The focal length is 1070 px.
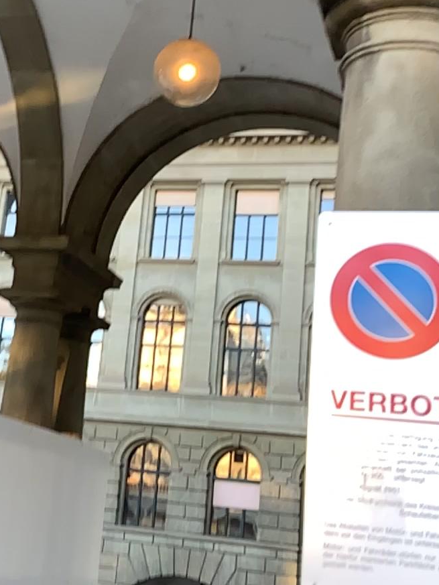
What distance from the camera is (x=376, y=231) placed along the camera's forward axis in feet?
9.54

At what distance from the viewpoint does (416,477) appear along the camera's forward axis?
275 centimetres

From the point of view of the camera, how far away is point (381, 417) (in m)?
2.81

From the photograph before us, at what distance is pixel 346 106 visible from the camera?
320cm

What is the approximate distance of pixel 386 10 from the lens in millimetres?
3143

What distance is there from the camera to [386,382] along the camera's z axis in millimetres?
2823

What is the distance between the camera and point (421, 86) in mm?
3114
